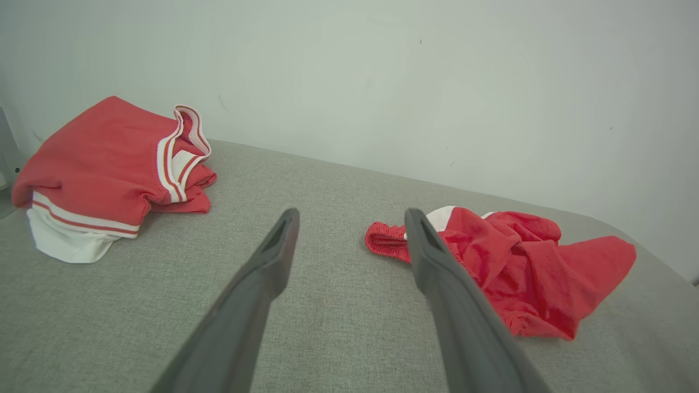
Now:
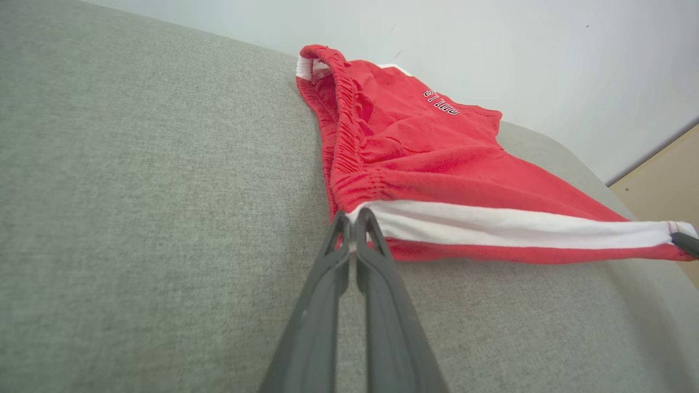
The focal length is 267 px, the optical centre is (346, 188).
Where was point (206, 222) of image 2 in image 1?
[357, 245]
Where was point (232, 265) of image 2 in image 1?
[369, 260]
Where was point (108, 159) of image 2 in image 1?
[320, 219]
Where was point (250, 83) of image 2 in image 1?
[364, 189]
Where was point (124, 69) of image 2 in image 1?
[313, 184]
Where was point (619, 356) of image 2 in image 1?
[613, 359]
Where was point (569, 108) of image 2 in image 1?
[630, 195]
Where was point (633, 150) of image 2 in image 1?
out of view
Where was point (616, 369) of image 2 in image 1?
[608, 364]
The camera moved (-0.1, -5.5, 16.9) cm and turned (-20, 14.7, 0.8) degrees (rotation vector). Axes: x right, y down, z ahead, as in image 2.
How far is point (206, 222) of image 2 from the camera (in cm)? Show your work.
In image 1: (357, 245)
Lens distortion: small
Corrected for the turn = (357, 245) rotated by (20, -14.7, -0.8) degrees = (287, 151)
Parallax in x = 287 - 206 = 81 px
Pixels from centre = 287 - 346 = -59 px
Depth = (focal length × move right - pixels from centre × move ahead) / parallax = (267 × (-0.1) - (-59) × 16.9) / 81 = (-26.7 - (-997.1)) / 81 = 970.4 / 81 = 12.0 cm
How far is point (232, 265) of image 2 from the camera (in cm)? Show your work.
In image 1: (369, 260)
Lens distortion: small
Corrected for the turn = (369, 260) rotated by (20, -14.7, -0.8) degrees = (300, 165)
Parallax in y = 165 - 265 = -100 px
Pixels from centre = 165 - 188 = -23 px
Depth = (focal length × move down - pixels from centre × move ahead) / parallax = (267 × (-5.5) - (-23) × 16.9) / (-100) = (-1468.5 - (-388.7)) / (-100) = -1079.8 / (-100) = 10.8 cm
